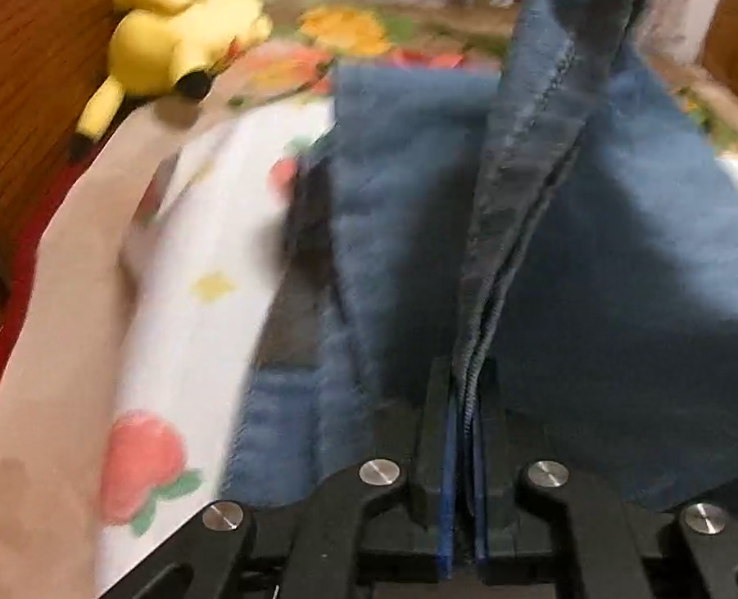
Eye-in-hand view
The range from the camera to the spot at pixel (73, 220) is 51.2 centimetres.
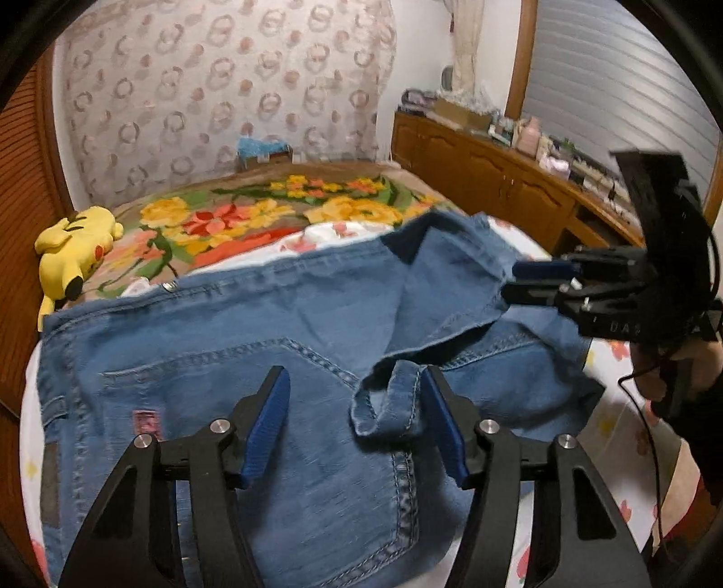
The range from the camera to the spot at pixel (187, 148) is 129.7 centimetres.
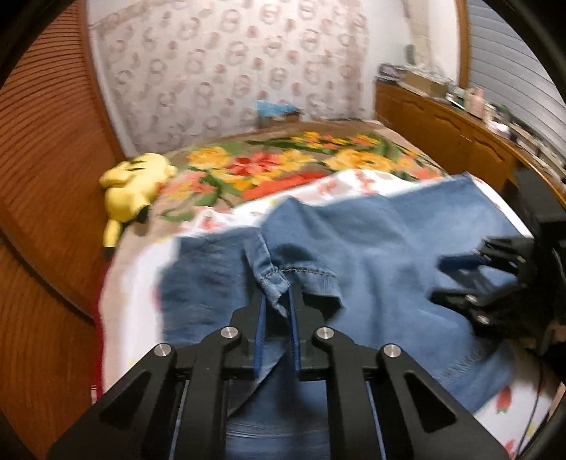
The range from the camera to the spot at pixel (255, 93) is 148.4 centimetres.
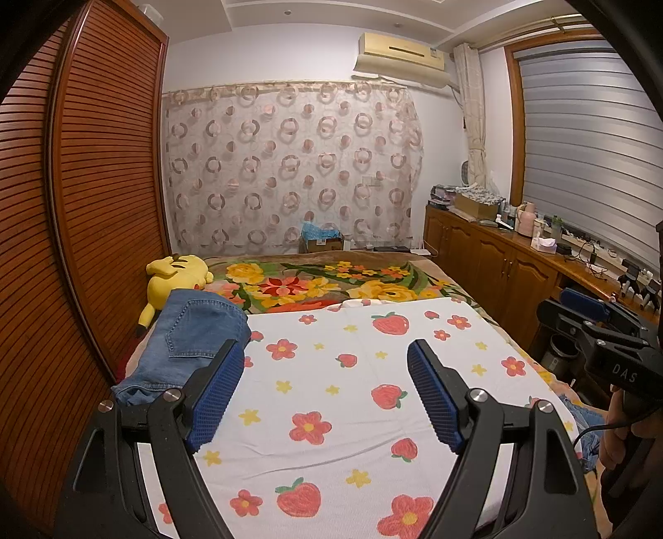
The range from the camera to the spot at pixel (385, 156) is 190.7 centimetres.
